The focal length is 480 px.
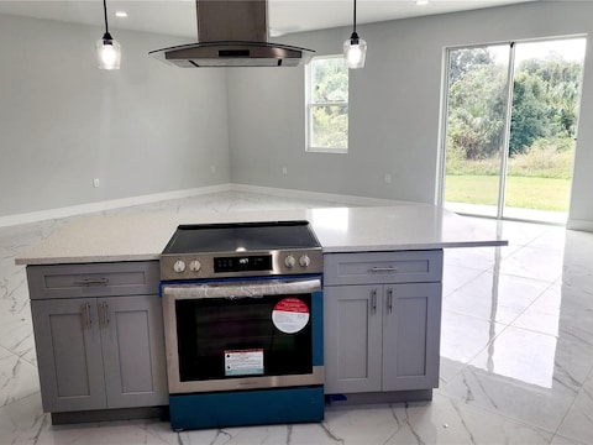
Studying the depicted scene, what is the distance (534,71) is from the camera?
5.70 meters

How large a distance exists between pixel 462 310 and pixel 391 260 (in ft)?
5.19

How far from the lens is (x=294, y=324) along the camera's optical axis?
2.01 metres

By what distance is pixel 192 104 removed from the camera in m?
7.94

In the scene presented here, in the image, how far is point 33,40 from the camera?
5.97 metres

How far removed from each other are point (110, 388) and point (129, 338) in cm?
25

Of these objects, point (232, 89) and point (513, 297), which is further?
point (232, 89)

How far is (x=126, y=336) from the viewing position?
2021 millimetres

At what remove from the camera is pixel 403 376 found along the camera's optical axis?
2.19 m

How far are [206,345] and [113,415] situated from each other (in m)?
0.60

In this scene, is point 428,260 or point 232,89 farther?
point 232,89

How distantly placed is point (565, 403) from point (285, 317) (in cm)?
141

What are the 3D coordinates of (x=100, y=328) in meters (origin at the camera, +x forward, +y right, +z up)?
(2.00, -0.82, -0.44)

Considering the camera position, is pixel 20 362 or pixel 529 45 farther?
pixel 529 45

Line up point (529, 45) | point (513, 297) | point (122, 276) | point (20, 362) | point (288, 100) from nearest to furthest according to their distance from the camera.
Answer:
point (122, 276), point (20, 362), point (513, 297), point (529, 45), point (288, 100)

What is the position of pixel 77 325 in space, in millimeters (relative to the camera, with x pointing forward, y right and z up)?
(1988, -913, -429)

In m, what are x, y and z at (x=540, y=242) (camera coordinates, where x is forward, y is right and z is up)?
(5.06, 2.54, -0.21)

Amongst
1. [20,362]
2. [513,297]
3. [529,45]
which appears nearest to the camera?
[20,362]

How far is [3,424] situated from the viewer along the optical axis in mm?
2141

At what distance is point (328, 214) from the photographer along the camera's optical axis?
2640 millimetres

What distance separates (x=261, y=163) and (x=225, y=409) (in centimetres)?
648

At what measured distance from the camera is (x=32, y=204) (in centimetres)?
624

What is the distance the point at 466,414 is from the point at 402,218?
3.19 ft
